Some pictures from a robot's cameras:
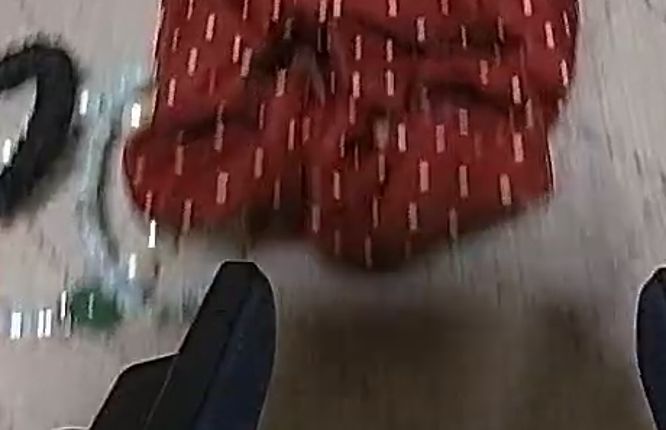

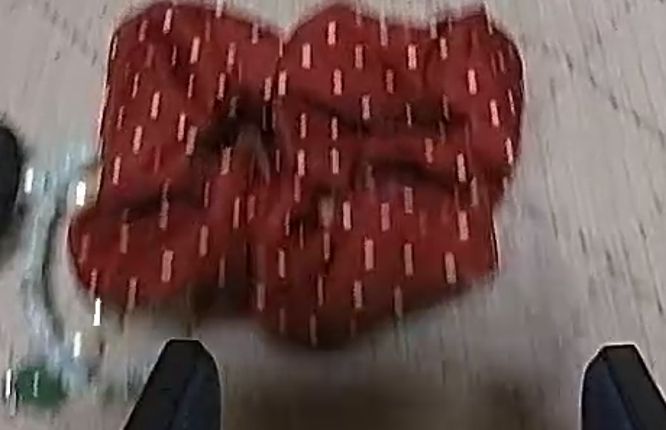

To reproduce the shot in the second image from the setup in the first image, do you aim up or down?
up
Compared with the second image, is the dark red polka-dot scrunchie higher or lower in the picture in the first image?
higher
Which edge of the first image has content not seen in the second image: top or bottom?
bottom
